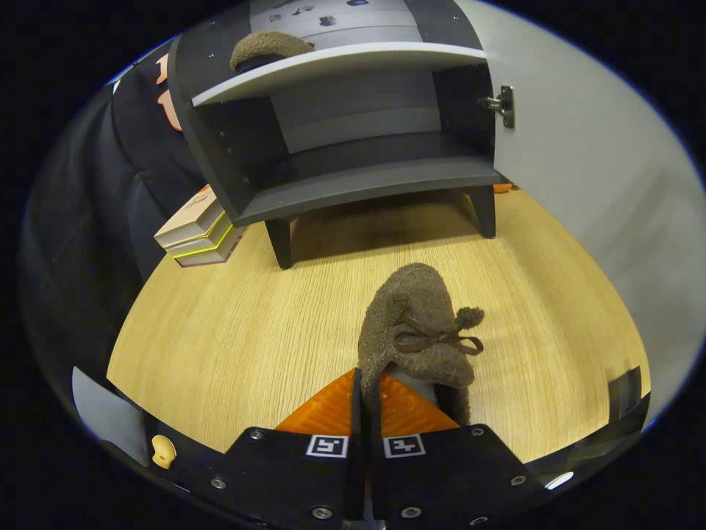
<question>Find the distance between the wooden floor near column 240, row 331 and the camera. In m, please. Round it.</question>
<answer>0.29 meters, roughly.</answer>
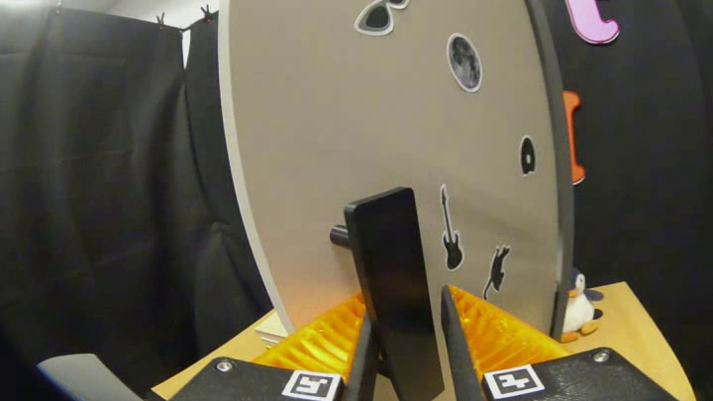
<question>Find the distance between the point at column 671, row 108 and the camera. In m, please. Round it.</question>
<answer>0.54 meters, roughly.</answer>
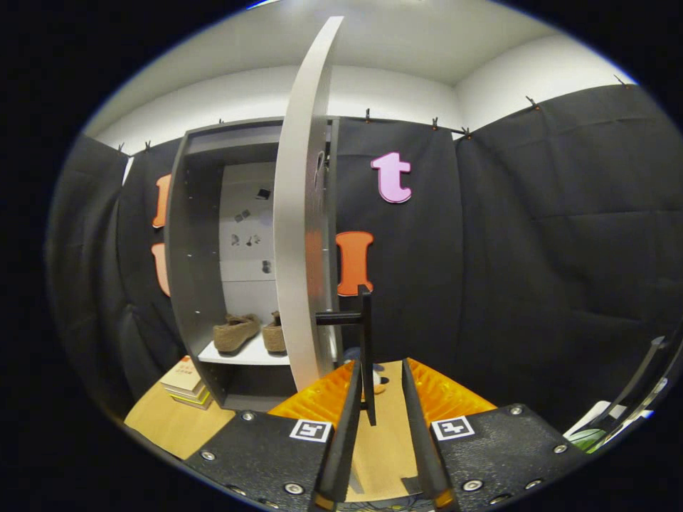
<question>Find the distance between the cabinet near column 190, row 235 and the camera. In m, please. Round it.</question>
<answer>0.48 meters, roughly.</answer>
